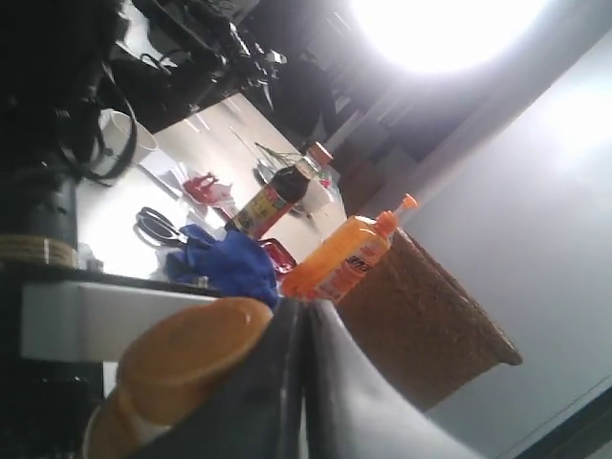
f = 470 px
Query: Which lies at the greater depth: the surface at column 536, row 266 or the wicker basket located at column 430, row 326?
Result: I'd go with the surface at column 536, row 266.
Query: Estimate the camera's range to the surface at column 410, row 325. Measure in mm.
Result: About 696mm.
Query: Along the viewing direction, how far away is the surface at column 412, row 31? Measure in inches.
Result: Roughly 64.1in from the viewpoint.
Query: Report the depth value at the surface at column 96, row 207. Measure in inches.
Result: It's roughly 22.5in from the lens.
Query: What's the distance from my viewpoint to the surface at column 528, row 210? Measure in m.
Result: About 1.721m from the camera.
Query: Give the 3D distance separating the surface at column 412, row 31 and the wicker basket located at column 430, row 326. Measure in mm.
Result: Around 1240mm.
